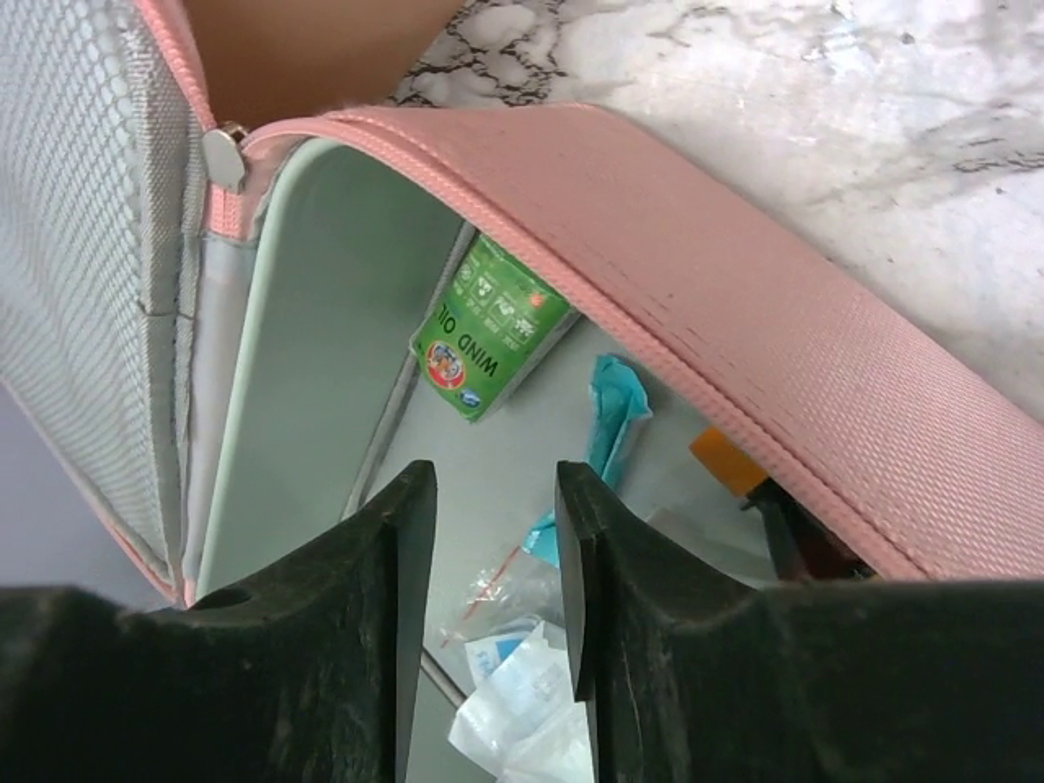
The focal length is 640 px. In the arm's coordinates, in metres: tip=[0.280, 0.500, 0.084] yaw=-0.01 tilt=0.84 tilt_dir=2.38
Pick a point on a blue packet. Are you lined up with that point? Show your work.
Blue packet: at (617, 392)
Going straight down, the gripper lands at: (599, 416)
Error right in the image ≈ 0.004 m
Error up in the image ≈ 0.008 m
Image right, in the arm's axes = (cos(yaw), sin(yaw)) = (cos(-0.01), sin(-0.01)) = (1.000, -0.010)
Image up, in the arm's axes = (-sin(yaw), cos(yaw)) = (0.010, 1.000)
Move = error right × image right + error up × image up = 0.004 × (1.000, -0.010) + 0.008 × (0.010, 1.000) = (0.004, 0.008) m
New position = tip + move = (0.280, 0.500) + (0.004, 0.008) = (0.284, 0.508) m
Distance to move = √(0.004² + 0.008²) = 0.009 m
Lined up (within 0.02 m)? 0.009 < 0.02, so yes
